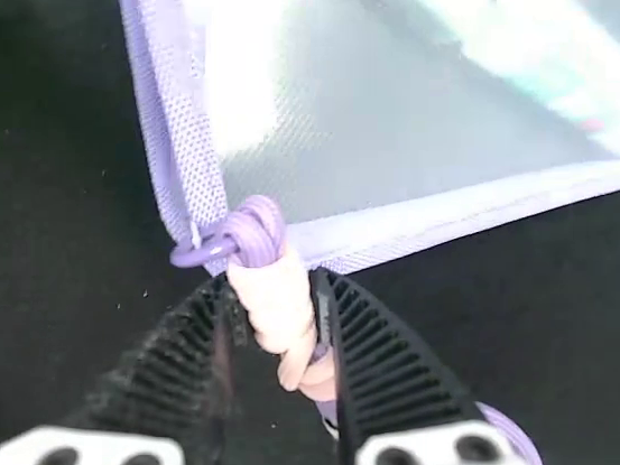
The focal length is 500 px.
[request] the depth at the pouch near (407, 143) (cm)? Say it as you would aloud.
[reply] twenty centimetres
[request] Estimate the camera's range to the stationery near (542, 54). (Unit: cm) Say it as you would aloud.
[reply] nineteen centimetres
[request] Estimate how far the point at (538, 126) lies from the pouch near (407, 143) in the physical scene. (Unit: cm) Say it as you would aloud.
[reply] five centimetres
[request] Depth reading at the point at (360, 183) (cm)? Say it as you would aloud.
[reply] twenty centimetres
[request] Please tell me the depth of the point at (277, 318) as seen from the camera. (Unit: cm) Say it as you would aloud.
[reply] twelve centimetres
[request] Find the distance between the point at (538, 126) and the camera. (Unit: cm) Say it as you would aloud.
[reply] twenty centimetres
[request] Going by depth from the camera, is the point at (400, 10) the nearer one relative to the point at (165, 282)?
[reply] yes
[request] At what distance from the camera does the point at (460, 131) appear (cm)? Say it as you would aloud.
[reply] twenty centimetres
